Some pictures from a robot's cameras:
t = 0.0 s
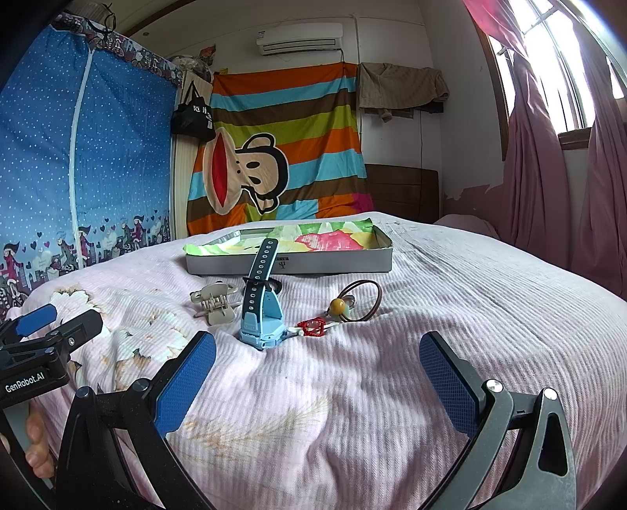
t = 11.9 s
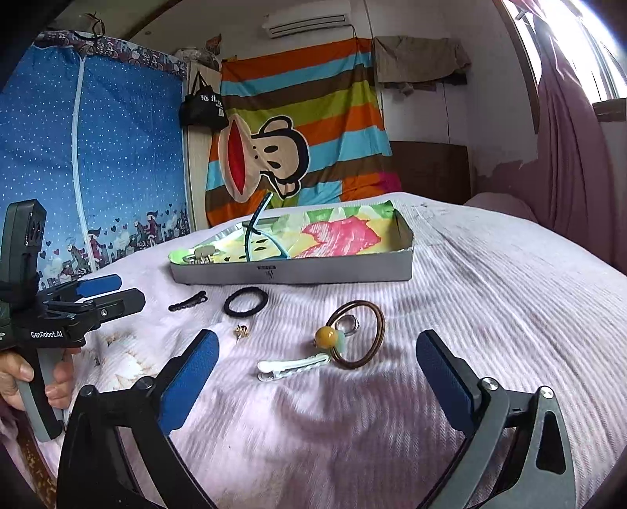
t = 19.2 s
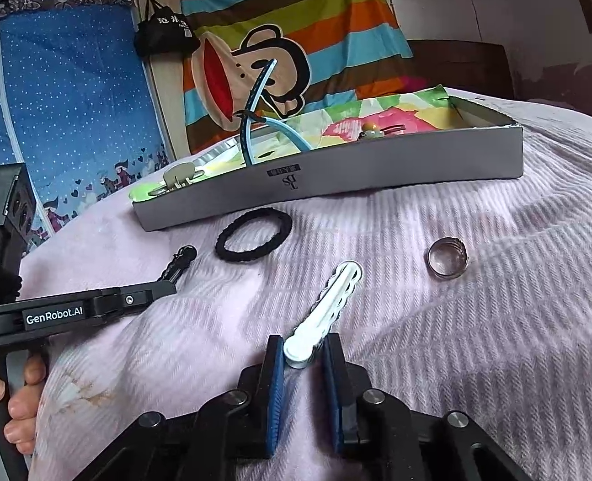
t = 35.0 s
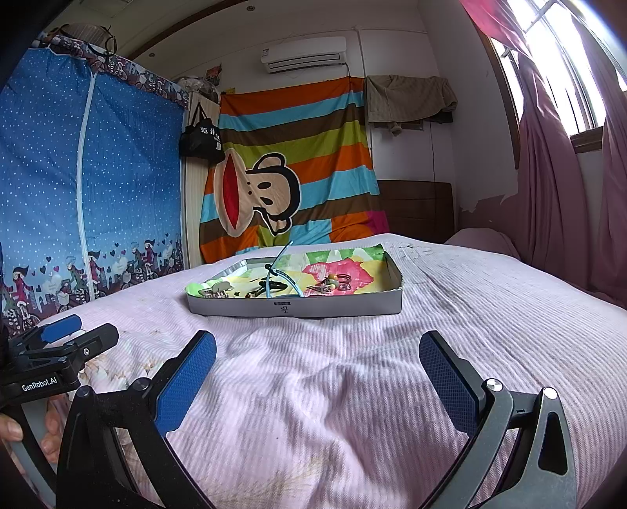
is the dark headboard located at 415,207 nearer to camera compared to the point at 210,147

No.

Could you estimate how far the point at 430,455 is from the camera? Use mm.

About 108 millimeters.

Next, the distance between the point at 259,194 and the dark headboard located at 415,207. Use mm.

About 1193 millimeters.

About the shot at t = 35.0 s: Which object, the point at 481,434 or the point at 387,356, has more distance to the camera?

The point at 387,356.

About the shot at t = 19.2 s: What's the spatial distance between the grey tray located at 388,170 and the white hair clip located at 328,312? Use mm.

About 101 millimeters.

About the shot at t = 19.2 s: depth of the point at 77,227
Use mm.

About 274 millimeters.

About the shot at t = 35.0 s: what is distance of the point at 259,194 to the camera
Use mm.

About 1691 millimeters.

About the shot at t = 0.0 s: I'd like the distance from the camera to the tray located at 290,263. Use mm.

About 351 millimeters.

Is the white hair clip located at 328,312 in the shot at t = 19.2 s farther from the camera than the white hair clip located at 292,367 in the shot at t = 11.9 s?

No.

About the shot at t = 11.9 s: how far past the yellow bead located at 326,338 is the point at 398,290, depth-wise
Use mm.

About 52 millimeters.

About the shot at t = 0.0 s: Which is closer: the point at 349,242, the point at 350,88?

The point at 349,242.

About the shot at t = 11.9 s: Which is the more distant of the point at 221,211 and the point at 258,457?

The point at 221,211.

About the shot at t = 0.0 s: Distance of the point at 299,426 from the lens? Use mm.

About 136 millimeters.

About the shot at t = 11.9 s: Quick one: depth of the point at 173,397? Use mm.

About 64 millimeters.

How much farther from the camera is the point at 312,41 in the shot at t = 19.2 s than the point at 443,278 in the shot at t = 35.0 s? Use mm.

970 millimeters.

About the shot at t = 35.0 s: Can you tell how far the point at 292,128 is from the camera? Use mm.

About 1739 millimeters.

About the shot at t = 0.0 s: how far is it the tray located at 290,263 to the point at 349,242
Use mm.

About 200 millimeters.

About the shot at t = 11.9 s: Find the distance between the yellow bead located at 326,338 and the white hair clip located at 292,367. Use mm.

About 35 millimeters.

